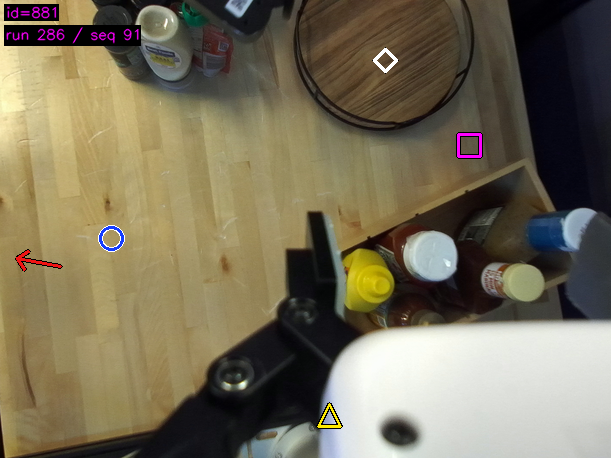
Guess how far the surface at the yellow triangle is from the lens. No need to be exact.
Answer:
82 mm
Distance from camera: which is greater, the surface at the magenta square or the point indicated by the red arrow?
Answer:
The surface at the magenta square
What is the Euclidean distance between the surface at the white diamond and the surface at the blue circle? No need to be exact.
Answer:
438 mm
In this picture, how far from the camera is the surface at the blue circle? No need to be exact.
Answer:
568 mm
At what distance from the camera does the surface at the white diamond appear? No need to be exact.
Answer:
609 mm
